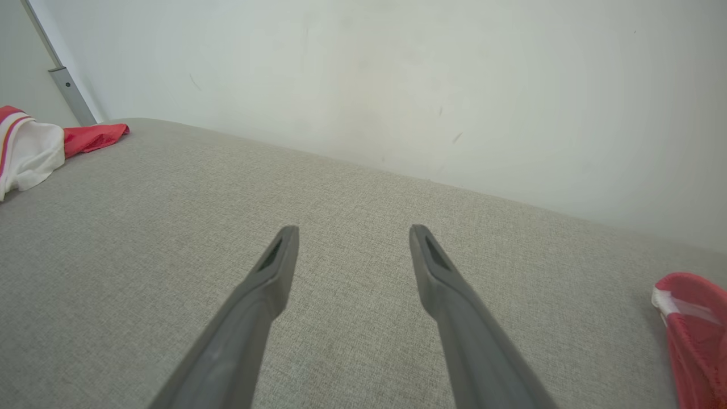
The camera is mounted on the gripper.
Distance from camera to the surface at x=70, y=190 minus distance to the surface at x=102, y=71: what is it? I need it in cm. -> -41.9 centimetres
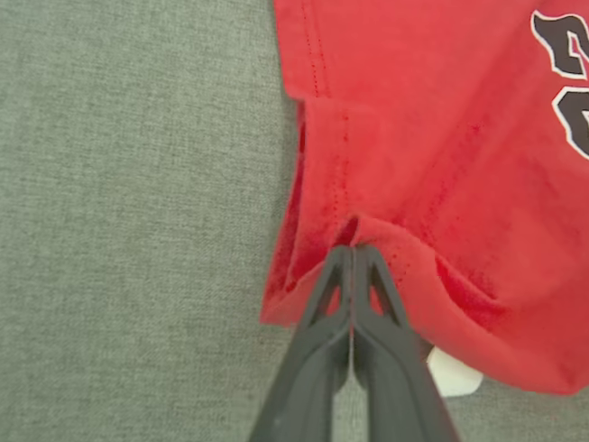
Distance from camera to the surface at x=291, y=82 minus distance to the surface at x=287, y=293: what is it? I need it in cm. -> 2.5 centimetres
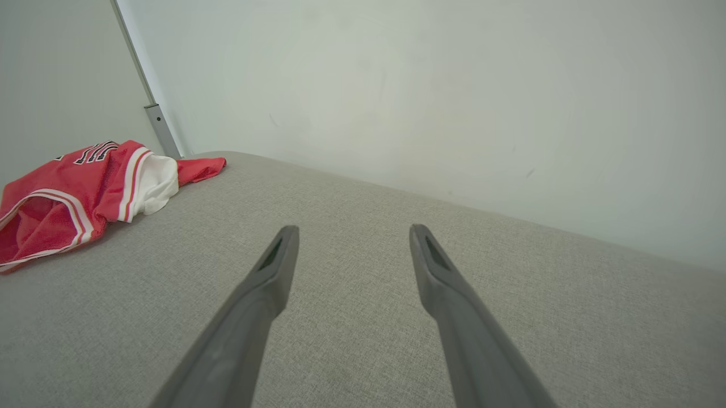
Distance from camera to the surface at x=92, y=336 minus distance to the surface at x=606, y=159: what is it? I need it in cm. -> -15.5 centimetres
